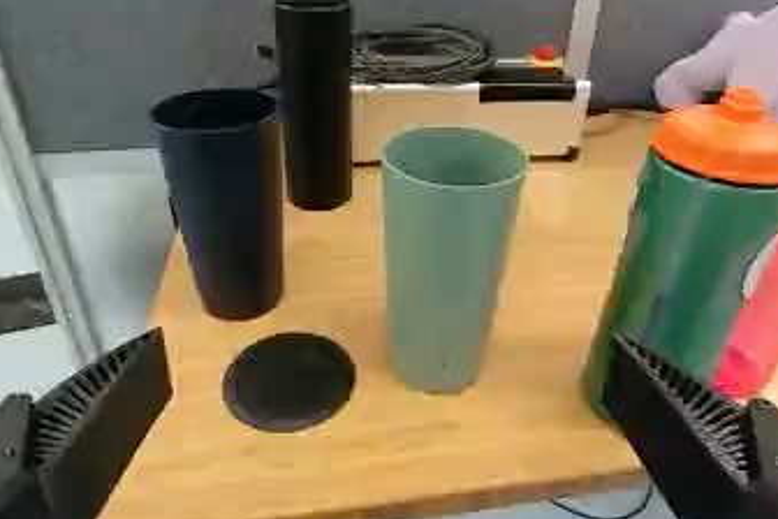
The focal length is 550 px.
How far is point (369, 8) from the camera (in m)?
0.795
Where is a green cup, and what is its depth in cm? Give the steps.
Location: (448, 330)
Opposite edges: (454, 128), (454, 390)
Apparent span = 390 - 128 = 262 px
Actual span ≈ 17.8 cm
Distance from the camera = focal length × actual span / apparent span = 550 × 17.8 / 262 = 37.4 cm
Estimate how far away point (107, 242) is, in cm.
93.1
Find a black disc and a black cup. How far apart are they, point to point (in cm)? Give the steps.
Black disc: pixel (288, 381), depth ≈ 39.0 cm
Black cup: pixel (216, 133), depth ≈ 35.2 cm
Offset in the image plane ≈ 17.4 cm
Depth offset = 39.0 - 35.2 = 3.8 cm
Distance = √(offset in the image plane² + depth offset²) = √(17.4² + 3.8²) = 17.8 cm
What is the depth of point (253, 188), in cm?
38.9
